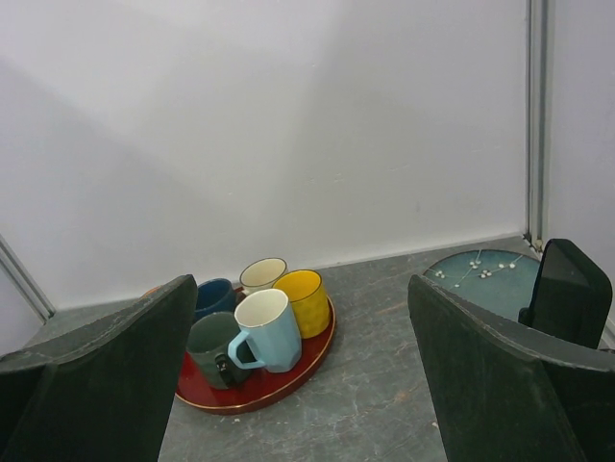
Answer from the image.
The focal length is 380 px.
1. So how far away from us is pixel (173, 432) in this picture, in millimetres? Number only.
536
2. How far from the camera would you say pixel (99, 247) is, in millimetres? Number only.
891
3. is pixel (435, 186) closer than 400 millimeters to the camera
No
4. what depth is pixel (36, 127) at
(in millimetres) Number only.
763
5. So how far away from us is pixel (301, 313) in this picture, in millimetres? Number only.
591
